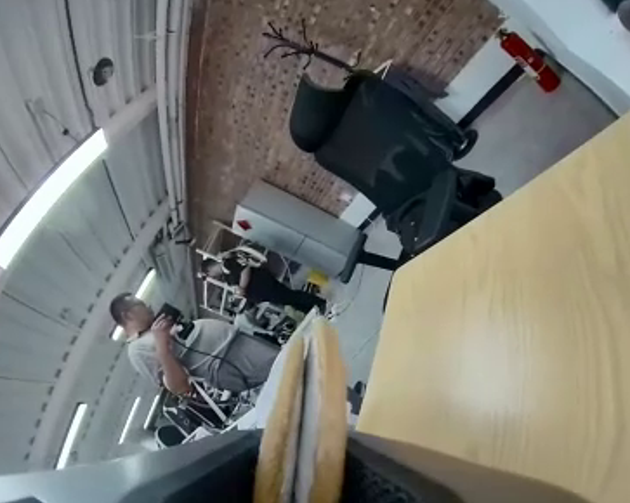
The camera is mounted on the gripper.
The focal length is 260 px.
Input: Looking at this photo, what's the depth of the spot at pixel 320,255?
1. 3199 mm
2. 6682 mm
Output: 1
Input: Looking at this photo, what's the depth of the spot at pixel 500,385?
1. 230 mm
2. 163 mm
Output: 1
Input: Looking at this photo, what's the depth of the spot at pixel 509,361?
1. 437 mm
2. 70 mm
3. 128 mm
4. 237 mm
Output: 4
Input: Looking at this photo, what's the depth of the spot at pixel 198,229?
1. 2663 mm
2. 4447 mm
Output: 2
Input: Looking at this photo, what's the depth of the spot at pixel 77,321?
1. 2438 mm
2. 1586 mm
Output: 1
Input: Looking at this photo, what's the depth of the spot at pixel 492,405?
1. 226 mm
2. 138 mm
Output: 1
